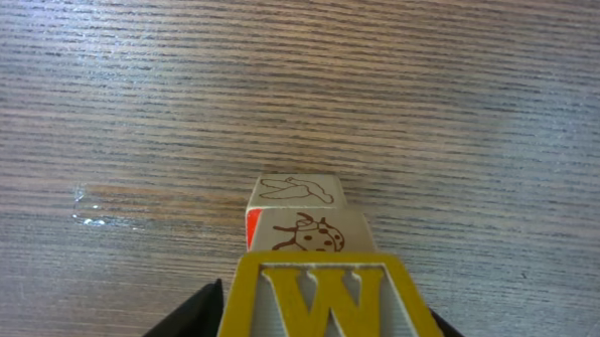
The gap between the jaw tips and the ladybug drawing at (318, 236) is about 2.5 cm.
